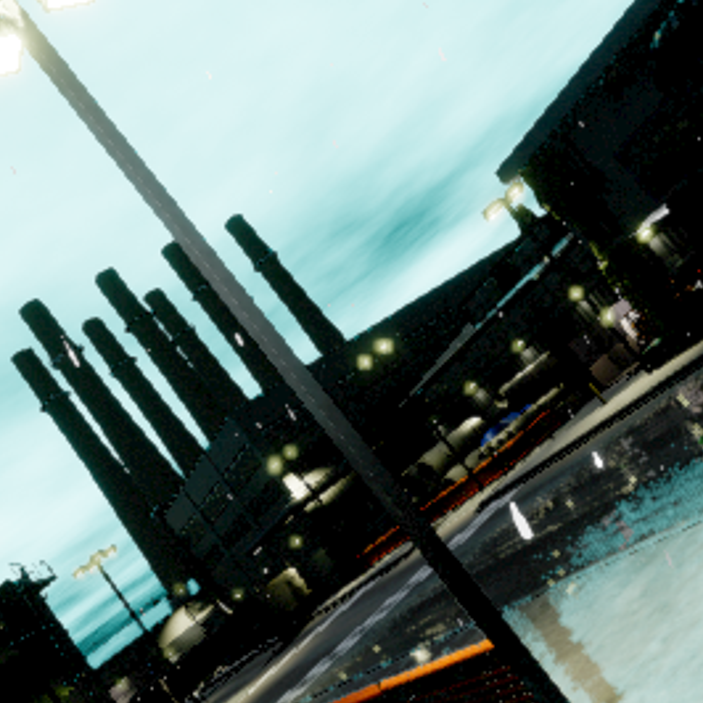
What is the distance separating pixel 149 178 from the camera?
8.84 metres

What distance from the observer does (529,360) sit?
173ft

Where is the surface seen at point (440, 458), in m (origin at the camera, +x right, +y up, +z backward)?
(5.66, -6.75, -52.63)

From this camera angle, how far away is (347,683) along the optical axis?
68.5 feet

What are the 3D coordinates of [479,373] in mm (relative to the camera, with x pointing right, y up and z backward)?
(8726, -1572, -56334)

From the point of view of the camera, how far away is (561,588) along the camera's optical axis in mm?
13570

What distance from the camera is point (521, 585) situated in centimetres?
1753

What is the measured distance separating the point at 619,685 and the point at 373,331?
63.4 m

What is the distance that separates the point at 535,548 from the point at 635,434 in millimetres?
6579

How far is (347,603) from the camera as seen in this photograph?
48.1 meters

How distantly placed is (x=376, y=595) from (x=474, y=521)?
6238mm

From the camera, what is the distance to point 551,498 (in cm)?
2601

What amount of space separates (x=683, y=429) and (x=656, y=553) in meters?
9.43

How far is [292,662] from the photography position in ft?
134

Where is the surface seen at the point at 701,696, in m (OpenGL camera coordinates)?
(2.90, -2.85, -6.84)

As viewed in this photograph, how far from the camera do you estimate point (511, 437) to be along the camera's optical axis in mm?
48591
